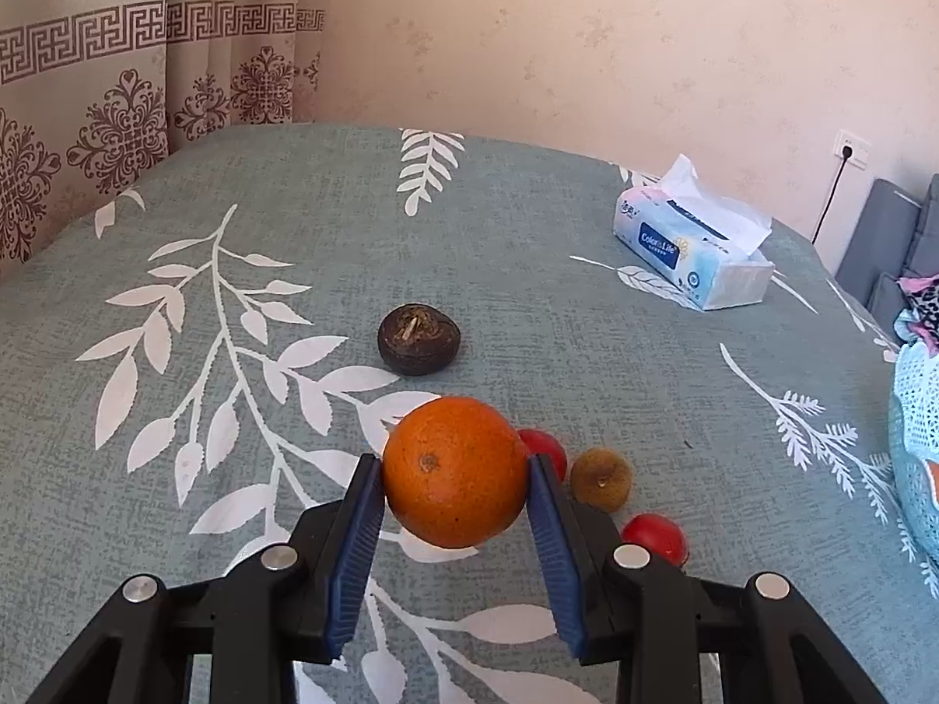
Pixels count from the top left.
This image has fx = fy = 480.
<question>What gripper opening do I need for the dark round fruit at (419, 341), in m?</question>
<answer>0.041 m</answer>
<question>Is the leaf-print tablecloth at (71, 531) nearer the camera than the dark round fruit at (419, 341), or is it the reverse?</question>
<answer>the leaf-print tablecloth</answer>
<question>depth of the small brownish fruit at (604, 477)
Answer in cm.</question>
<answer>17.7 cm</answer>
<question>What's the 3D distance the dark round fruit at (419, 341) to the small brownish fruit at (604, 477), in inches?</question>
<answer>4.1 in</answer>
